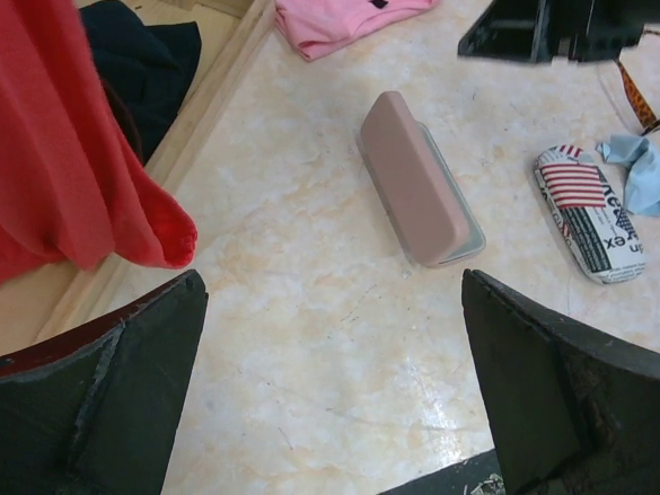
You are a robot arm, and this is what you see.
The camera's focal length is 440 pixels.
How far to the side of the end effector does the flag-patterned case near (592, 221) lie?
Answer: Right: 10.3 inches
gripper pushed 20 inches where it points... still short of the flag-patterned case? (yes/no)
Answer: No
